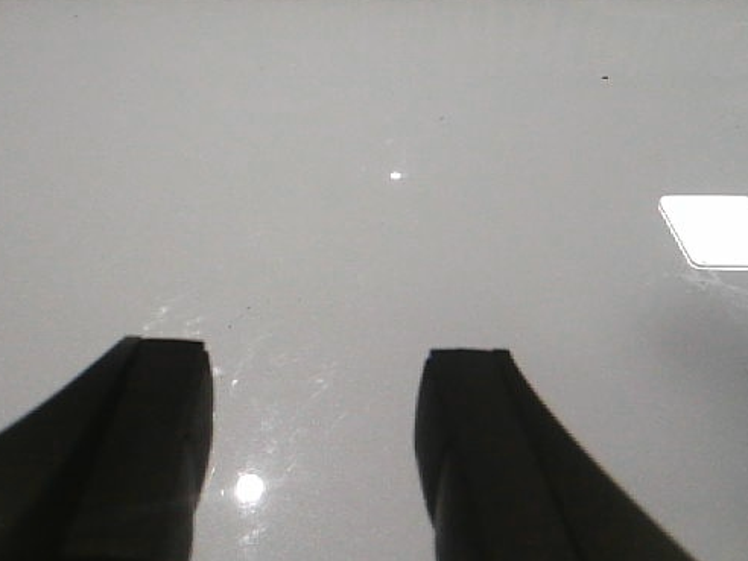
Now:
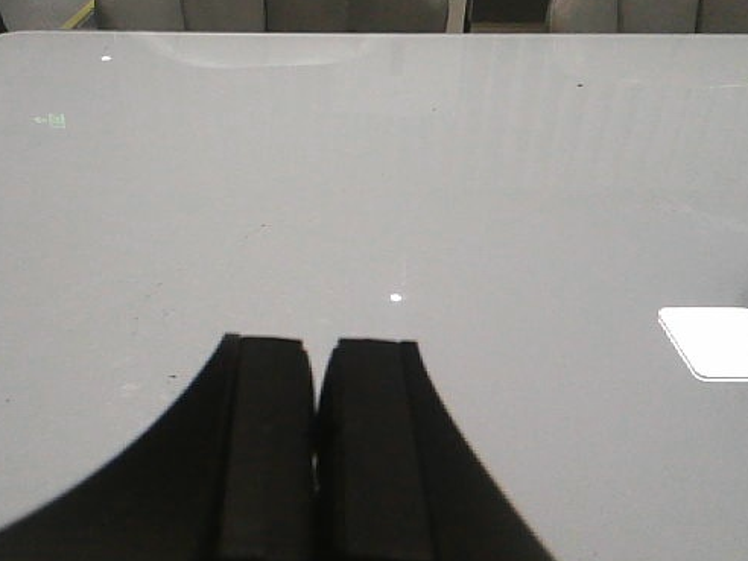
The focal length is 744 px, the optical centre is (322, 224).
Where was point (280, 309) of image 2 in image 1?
[274, 438]
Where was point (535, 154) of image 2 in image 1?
[555, 188]
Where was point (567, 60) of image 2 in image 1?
[593, 32]
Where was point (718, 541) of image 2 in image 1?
out of view
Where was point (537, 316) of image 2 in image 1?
hidden
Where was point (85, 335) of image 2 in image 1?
hidden
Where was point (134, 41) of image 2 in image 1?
[112, 3]
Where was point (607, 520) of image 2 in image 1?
out of view
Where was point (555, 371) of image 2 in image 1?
hidden
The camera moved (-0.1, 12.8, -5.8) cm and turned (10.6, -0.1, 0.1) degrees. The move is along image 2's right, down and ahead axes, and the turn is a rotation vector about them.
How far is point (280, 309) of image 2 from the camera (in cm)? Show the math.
Match in image 1: (274, 438)
Lens distortion: small
With the camera's turn undone = (274, 438) rotated by (-10.6, 0.1, -0.1) degrees = (272, 597)
Parallax in y = 597 − 309 = 288 px
Pixels from centre = 597 − 224 = 373 px
Depth = (focal length × move down − pixels from centre × move ahead) ÷ parallax = (744 × 12.8 − 373 × (-5.8)) ÷ 288 = (9523.2 − (-2163.4)) ÷ 288 = 11686.6 ÷ 288 = 40.6 cm
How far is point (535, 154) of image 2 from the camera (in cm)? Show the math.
Match in image 1: (555, 188)
Lens distortion: small
With the camera's turn undone = (555, 188) rotated by (-10.6, 0.1, -0.1) degrees = (558, 326)
Parallax in y = 326 − 154 = 172 px
Pixels from centre = 326 − 224 = 102 px
Depth = (focal length × move down − pixels from centre × move ahead) ÷ parallax = (744 × 12.8 − 102 × (-5.8)) ÷ 172 = (9523.2 − (-591.6)) ÷ 172 = 10114.8 ÷ 172 = 58.8 cm
